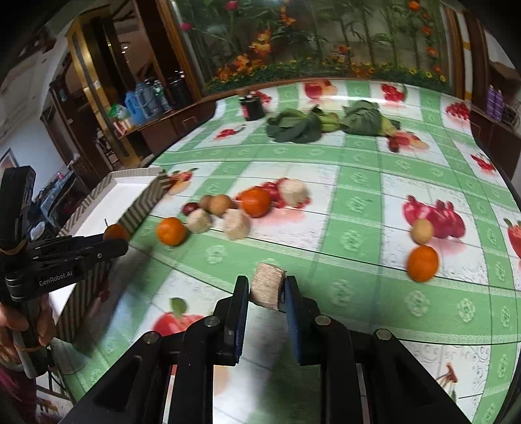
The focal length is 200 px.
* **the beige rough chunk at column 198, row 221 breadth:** 0.029 meters
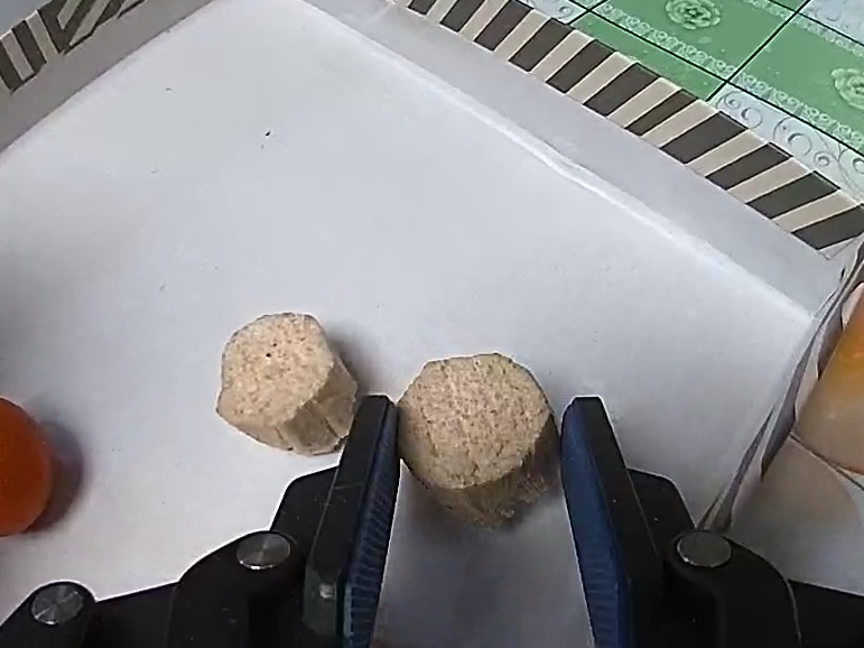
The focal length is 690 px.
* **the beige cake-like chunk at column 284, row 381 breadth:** 0.028 meters
